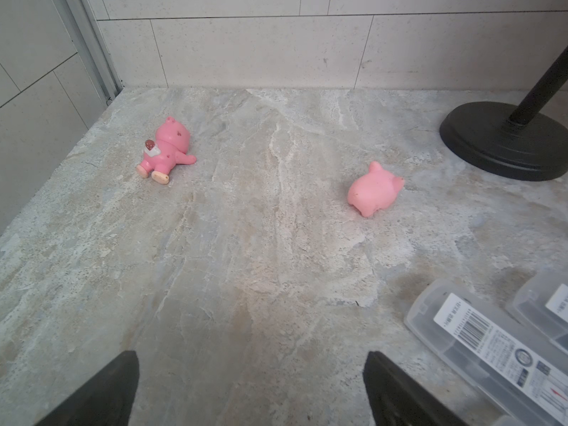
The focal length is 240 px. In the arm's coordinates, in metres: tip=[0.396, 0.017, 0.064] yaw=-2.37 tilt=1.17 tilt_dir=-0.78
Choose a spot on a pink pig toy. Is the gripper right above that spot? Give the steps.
Pink pig toy: at (166, 151)
Going straight down, the gripper lands at: (255, 383)
Error right in the image: about -0.086 m
Error up in the image: about 0.178 m
Image right, in the arm's axes = (cos(yaw), sin(yaw)) = (cos(-2.37), sin(-2.37)) = (-0.717, -0.697)
Image up, in the arm's axes = (-sin(yaw), cos(yaw)) = (0.697, -0.717)
Move = error right * image right + error up * image up = -0.086 * (-0.717, -0.697) + 0.178 * (0.697, -0.717) = (0.186, -0.068) m
Goal = tip + move = (0.396, 0.017) + (0.186, -0.068) = (0.582, -0.051) m
Length of the move = sqrt(0.186^2 + (-0.068)^2) = 0.198 m
Lined up (within 0.02 m)? 0.198 >= 0.02, so no
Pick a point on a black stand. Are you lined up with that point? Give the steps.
Black stand: at (500, 136)
Going straight down, the gripper lands at: (255, 383)
Error right in the image: about 0.245 m
Error up in the image: about 0.191 m
Image right, in the arm's axes = (cos(yaw), sin(yaw)) = (cos(-2.37), sin(-2.37)) = (-0.717, -0.697)
Image up, in the arm's axes = (-sin(yaw), cos(yaw)) = (0.697, -0.717)
Move = error right * image right + error up * image up = 0.245 * (-0.717, -0.697) + 0.191 * (0.697, -0.717) = (-0.043, -0.308) m
Goal = tip + move = (0.396, 0.017) + (-0.043, -0.308) = (0.353, -0.291) m
Length of the move = sqrt((-0.043)^2 + (-0.308)^2) = 0.311 m
Lined up (within 0.02 m)? 0.311 >= 0.02, so no
